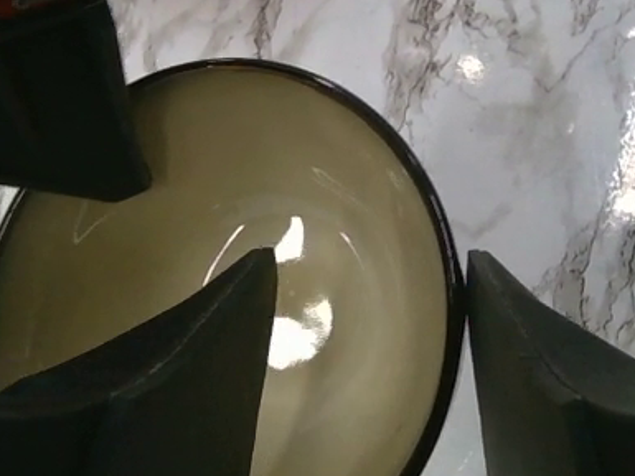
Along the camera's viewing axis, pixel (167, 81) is 7.1 in out.
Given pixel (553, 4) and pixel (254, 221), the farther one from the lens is pixel (553, 4).
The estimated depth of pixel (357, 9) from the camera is 14.9 in.
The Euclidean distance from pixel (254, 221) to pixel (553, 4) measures 8.1 in.
